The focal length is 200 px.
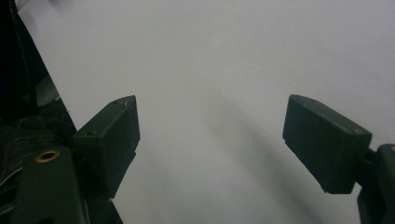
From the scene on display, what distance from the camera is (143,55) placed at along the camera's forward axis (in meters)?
0.222

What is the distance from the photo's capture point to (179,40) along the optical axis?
0.213 m

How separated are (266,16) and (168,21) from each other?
0.356ft

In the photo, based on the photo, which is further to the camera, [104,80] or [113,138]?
[104,80]

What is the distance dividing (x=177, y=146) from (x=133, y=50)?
0.440 feet

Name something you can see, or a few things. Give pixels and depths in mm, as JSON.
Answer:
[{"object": "brass screw", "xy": [47, 155], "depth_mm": 69}, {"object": "white bench", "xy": [219, 60], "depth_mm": 183}]

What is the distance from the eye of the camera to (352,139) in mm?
68

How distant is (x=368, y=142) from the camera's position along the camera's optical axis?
2.67 inches

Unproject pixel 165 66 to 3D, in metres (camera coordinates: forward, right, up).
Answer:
(0.204, -0.032, 0.045)

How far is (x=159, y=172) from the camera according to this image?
157 mm

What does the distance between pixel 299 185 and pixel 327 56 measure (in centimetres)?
9.7

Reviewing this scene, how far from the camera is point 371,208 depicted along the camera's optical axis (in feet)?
0.206

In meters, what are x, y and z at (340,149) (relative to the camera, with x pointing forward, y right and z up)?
(0.070, 0.050, -0.013)

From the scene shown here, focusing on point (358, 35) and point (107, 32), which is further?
point (107, 32)

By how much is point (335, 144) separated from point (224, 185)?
0.270ft

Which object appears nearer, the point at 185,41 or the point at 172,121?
the point at 172,121

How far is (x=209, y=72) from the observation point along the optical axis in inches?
7.14

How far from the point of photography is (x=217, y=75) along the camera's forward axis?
177mm
